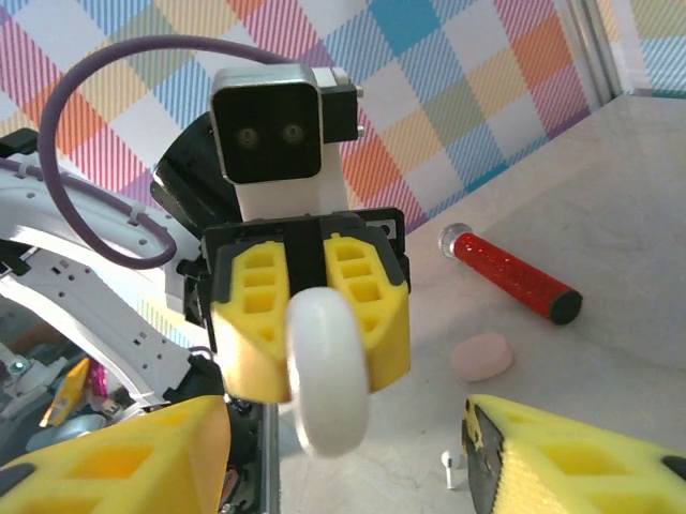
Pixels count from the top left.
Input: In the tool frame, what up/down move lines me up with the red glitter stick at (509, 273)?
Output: down: 14.6 cm
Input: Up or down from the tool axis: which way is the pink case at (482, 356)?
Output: down
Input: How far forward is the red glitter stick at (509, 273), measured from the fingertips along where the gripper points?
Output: 34.0 cm
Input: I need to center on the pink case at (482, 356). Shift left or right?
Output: right
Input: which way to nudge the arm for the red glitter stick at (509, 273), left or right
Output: right
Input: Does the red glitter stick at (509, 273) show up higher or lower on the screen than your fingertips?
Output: higher
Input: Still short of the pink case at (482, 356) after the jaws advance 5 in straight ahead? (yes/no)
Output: yes
